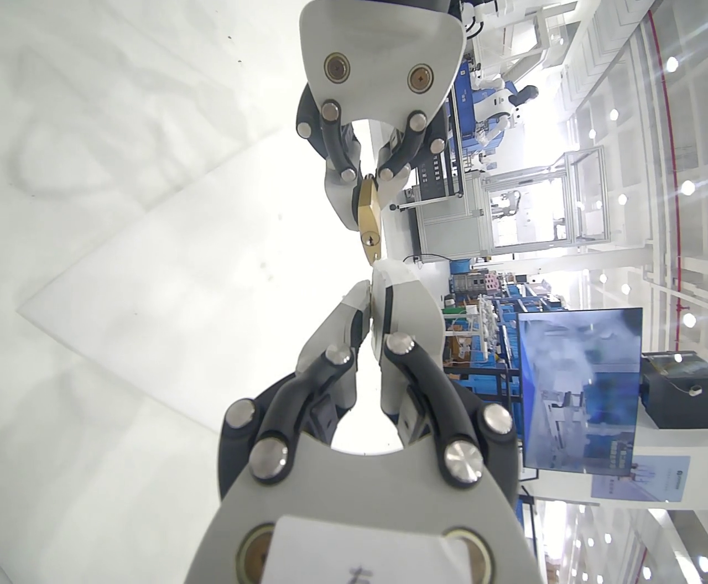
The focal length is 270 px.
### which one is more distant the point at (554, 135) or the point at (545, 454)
the point at (554, 135)

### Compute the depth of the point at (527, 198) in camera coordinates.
2.74 m

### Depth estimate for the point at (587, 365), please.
1.85 m

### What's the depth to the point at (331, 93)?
0.15 m

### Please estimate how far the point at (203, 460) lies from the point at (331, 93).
0.30 m

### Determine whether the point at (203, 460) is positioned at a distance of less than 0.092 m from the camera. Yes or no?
no

